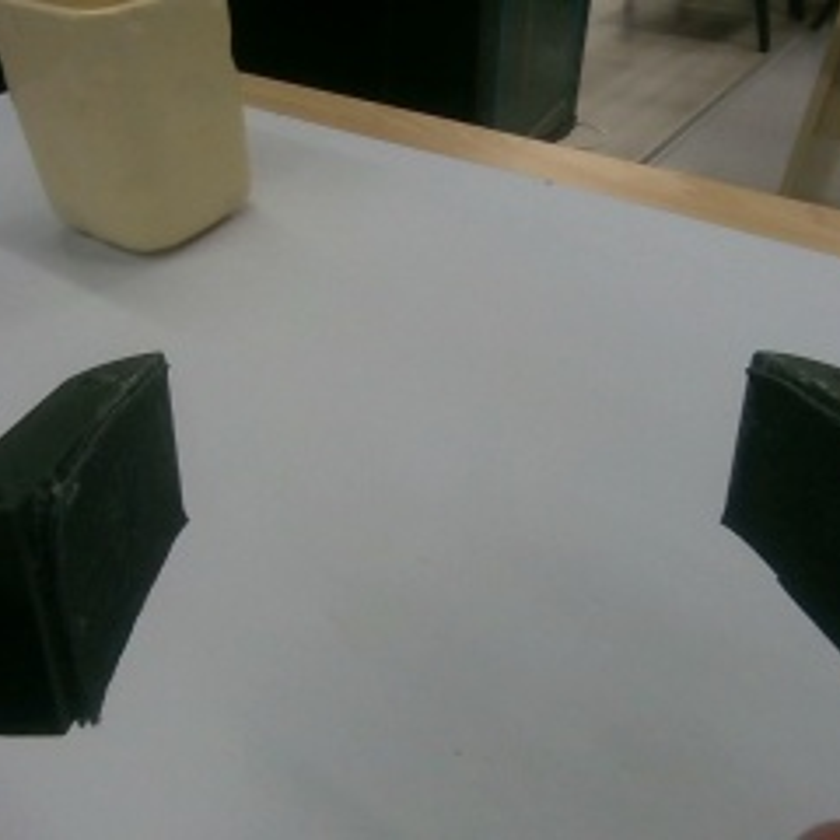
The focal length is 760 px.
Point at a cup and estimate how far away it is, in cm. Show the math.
Position in the image: (120, 113)
Edges: (23, 132), (242, 107)
Size in pixels = sqrt((242 - 23)^2 + (132 - 107)^2) = 220 px
True size: about 10.2 cm
Distance from the camera = focal length * true size / size in pixels = 760 * 10.2 / 220 = 35.2 cm
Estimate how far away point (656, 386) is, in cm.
29.2
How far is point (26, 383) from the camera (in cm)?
29.9
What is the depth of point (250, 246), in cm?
37.8
